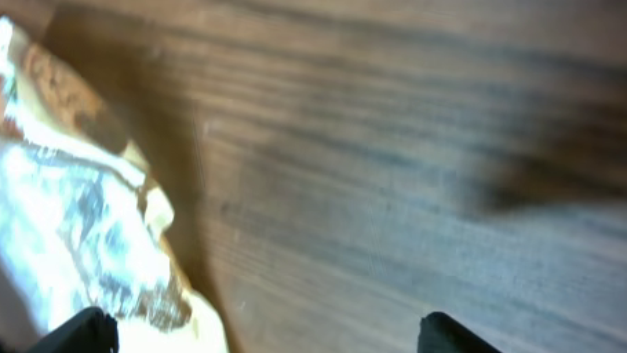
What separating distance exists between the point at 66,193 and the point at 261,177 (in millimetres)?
68

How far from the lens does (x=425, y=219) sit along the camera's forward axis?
117 mm

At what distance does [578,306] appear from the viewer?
111 mm

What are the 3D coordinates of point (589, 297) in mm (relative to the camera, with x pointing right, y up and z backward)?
(63, -28, -108)

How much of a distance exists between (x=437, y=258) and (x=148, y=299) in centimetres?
10.9

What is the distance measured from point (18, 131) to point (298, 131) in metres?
0.092

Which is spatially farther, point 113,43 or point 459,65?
point 113,43

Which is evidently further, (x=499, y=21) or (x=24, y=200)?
(x=24, y=200)

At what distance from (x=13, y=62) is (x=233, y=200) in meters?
0.081

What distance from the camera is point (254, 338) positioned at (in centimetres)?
18.6

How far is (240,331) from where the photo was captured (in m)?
0.188

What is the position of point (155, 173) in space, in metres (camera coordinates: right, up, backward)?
(-0.058, 0.001, -0.159)

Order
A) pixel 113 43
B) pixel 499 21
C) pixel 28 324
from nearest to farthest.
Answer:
pixel 499 21
pixel 113 43
pixel 28 324

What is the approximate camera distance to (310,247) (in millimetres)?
142

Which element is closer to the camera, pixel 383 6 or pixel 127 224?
pixel 383 6

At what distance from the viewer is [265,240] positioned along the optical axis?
15.0 cm

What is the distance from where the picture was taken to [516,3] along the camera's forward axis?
8.4cm

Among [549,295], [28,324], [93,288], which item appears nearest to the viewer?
[549,295]

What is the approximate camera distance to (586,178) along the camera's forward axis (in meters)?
0.095

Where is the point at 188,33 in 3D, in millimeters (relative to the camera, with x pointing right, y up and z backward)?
(-35, 39, -120)

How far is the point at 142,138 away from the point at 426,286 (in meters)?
0.104

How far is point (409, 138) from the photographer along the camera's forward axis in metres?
0.108

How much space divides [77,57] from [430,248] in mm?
129
